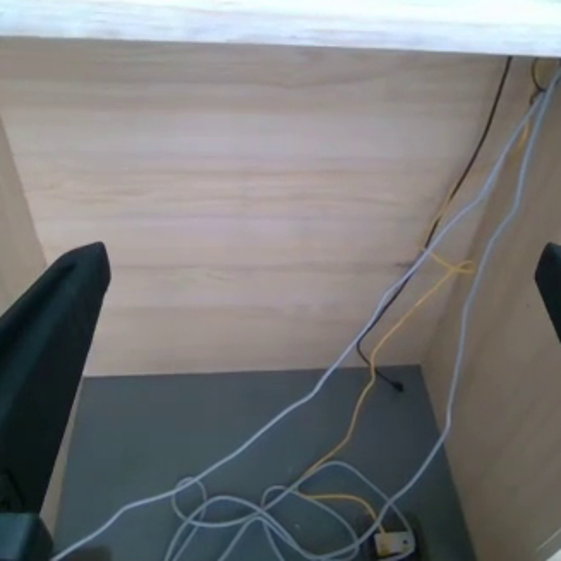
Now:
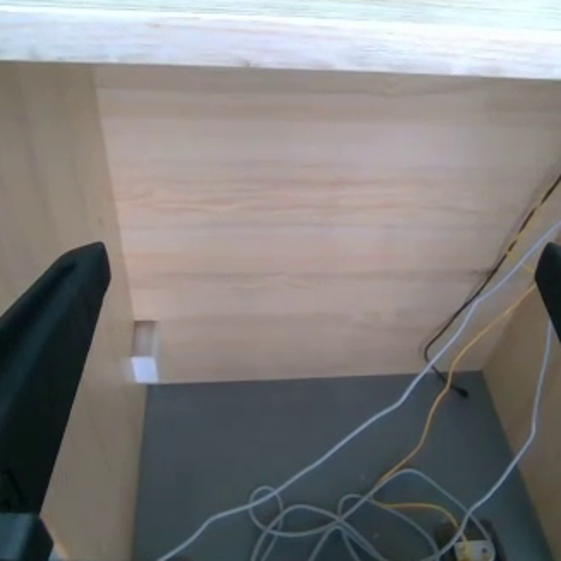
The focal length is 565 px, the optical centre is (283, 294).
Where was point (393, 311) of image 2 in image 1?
[321, 303]
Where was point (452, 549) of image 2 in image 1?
[370, 540]
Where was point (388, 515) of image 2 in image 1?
[311, 506]
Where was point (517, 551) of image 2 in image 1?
[438, 543]
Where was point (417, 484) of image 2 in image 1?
[344, 476]
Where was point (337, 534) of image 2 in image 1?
[257, 524]
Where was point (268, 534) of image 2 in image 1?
[188, 524]
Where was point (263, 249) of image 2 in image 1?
[179, 239]
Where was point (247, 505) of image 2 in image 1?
[165, 494]
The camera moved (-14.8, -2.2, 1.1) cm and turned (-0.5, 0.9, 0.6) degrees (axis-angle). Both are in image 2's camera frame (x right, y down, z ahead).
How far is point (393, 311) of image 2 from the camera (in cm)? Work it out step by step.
Match in image 1: (321, 303)
Lens distortion: small
Without the rotation = (321, 303) rotated by (0.5, -0.9, -0.6) degrees = (312, 298)
Parallax in x = 312 - 393 = -81 px
Pixels from centre = 312 - 283 = 29 px
Depth = (focal length * move right - pixels from centre * move ahead) / parallax = (565 * (-14.8) - 29 * 1.1) / (-81) = (-8362 - 31.9) / (-81) = -8393.9 / (-81) = 103.6 cm
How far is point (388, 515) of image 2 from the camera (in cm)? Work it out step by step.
Match in image 1: (311, 506)
Lens distortion: small
Without the rotation = (311, 506) rotated by (0.5, -0.9, -0.6) degrees = (304, 500)
Parallax in x = 304 - 388 = -84 px
Pixels from centre = 304 - 283 = 21 px
Depth = (focal length * move right - pixels from centre * move ahead) / parallax = (565 * (-14.8) - 21 * 1.1) / (-84) = (-8362 - 23.1) / (-84) = -8385.1 / (-84) = 99.8 cm
